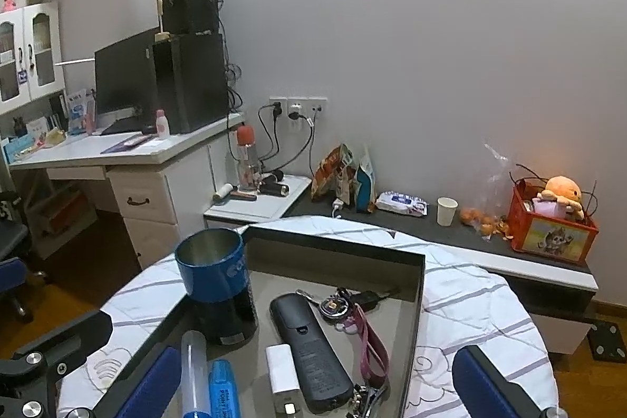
To put the blue-and-black cup at the image centre by turning the camera, should the camera turn right or left?
Left.
Does a band rising from the image's bottom edge touch the blue tube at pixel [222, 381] before it touches the blue-and-black cup?
Yes.
